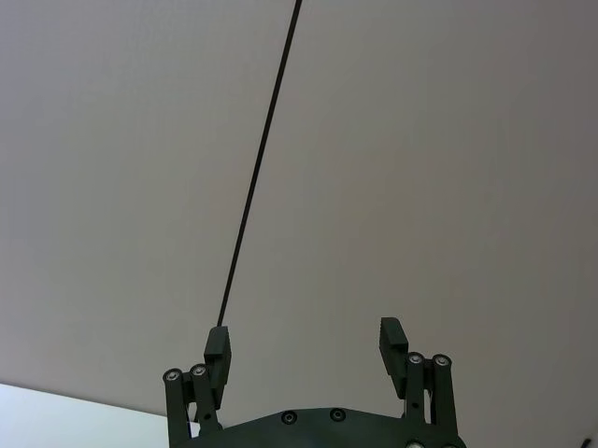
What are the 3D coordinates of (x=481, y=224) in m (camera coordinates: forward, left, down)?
(0.293, -0.147, 0.000)

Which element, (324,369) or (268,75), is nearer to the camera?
(268,75)

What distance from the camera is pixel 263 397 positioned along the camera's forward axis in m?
0.356

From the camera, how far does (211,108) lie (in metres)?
0.255

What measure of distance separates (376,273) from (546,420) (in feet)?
0.756

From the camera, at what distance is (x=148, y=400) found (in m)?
0.351

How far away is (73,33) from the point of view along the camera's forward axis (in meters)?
0.234

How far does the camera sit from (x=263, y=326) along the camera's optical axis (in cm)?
33.0

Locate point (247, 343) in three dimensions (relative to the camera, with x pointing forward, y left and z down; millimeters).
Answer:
(336, 46, 109)

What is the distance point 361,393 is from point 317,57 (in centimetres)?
30.0

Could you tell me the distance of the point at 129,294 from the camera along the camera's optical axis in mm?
310

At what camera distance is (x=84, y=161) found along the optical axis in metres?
0.266

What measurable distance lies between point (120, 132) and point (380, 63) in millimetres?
190

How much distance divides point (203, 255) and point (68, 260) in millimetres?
108

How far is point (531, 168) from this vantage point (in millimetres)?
279

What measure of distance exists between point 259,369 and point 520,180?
277mm

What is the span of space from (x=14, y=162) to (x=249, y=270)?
0.190 metres

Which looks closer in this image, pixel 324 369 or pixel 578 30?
pixel 578 30

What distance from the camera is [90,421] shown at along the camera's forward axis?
0.322 m

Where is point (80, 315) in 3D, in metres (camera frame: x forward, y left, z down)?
(0.314, 0.186, 0.078)
